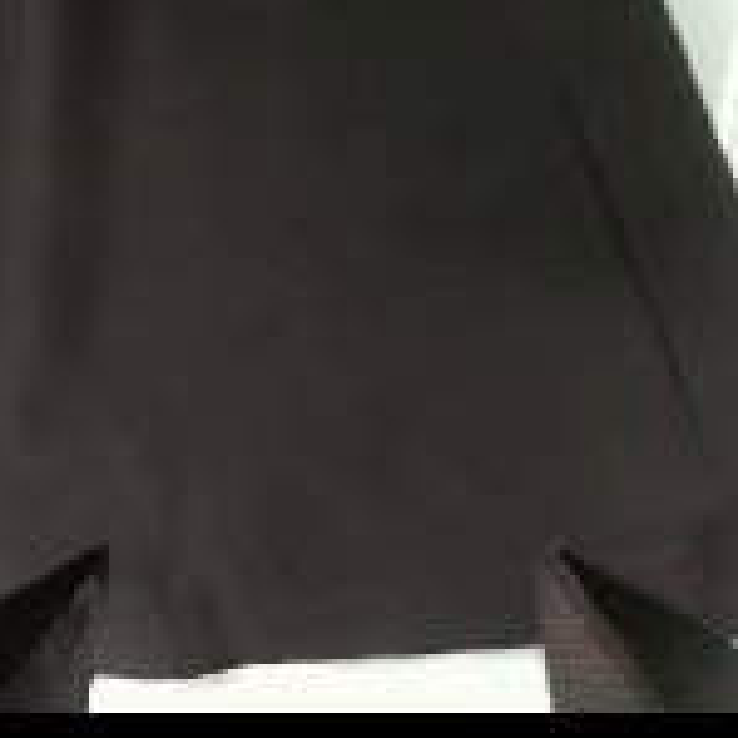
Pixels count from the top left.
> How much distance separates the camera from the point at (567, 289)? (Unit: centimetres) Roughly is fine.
22
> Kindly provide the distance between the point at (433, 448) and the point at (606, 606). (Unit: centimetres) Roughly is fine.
9
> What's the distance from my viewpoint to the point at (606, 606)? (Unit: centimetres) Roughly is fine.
17
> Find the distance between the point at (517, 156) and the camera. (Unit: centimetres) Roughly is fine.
21
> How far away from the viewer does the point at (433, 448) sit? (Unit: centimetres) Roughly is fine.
25
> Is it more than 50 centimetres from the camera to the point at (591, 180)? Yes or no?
no
